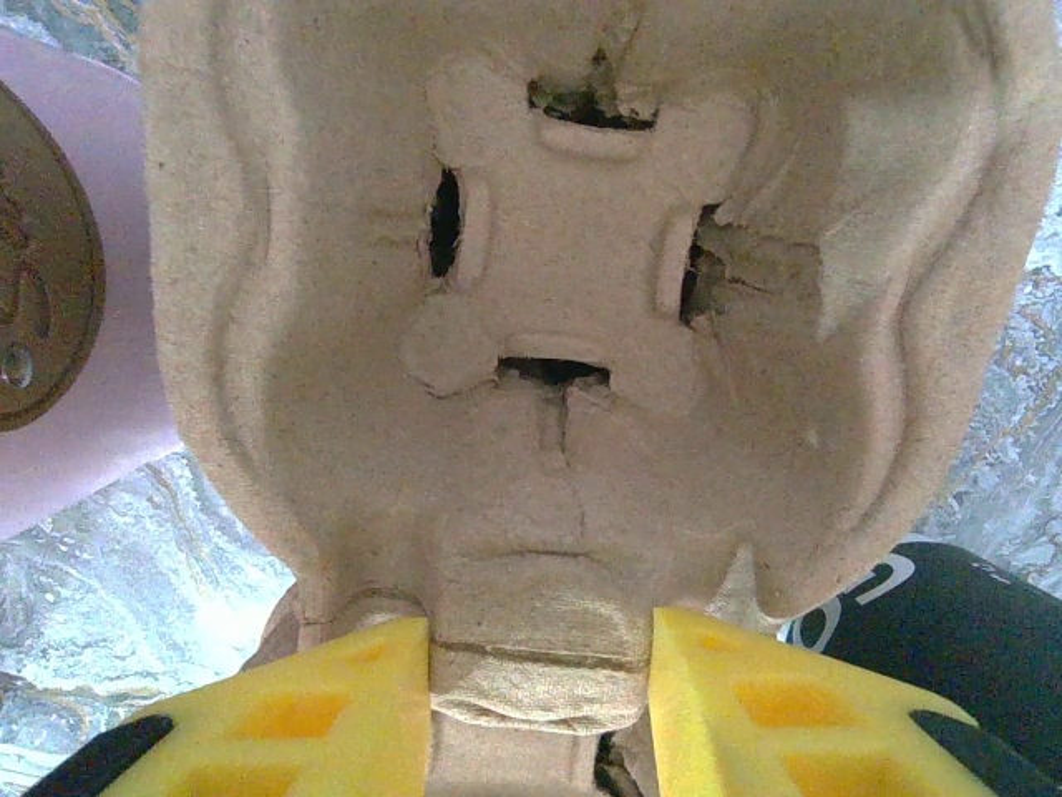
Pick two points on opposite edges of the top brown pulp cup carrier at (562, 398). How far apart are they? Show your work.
Real size ≈ 10.4 cm
Endpoints: (171, 398), (976, 398)
Size in pixels = 976 − 171 = 805 px
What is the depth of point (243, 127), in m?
0.08
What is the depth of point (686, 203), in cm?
11.6
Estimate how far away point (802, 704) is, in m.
0.07
